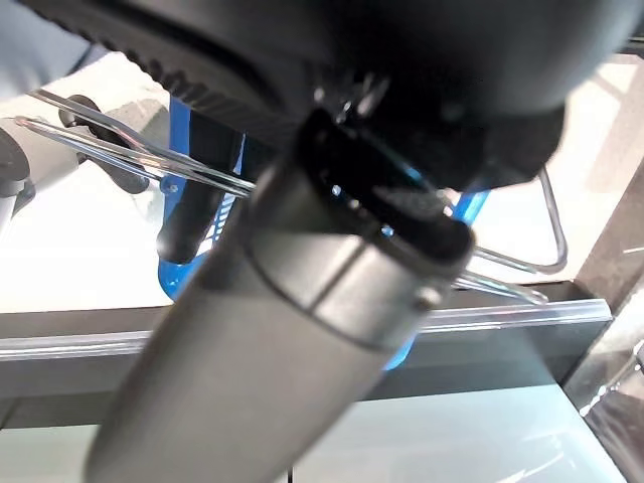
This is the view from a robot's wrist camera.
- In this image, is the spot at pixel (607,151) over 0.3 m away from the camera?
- Yes
